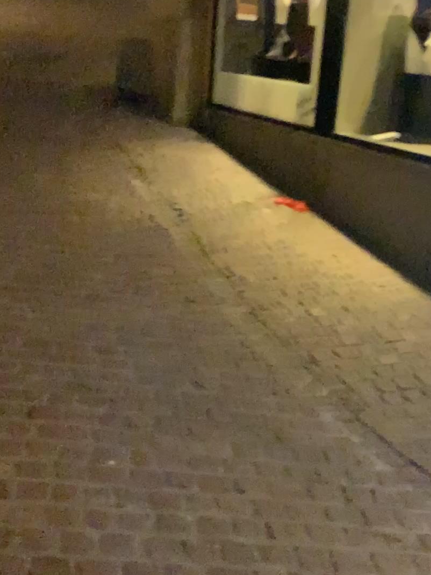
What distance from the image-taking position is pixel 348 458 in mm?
2788

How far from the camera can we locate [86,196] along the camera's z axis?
16.7ft

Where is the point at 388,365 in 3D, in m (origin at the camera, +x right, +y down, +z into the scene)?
(0.73, 0.33, 3.51)

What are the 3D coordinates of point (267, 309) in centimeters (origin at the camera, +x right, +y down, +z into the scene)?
(24, 10, 394)

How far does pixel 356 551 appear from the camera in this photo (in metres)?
2.29

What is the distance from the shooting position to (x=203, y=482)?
250cm

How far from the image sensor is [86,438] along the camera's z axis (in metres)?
2.62

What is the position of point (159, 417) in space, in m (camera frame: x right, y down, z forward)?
(-0.19, 0.44, 2.82)

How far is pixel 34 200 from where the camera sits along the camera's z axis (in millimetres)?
4867

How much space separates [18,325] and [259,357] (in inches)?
37.6

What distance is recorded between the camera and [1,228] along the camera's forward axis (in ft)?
14.3

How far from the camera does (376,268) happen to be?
467 cm

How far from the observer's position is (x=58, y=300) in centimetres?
363
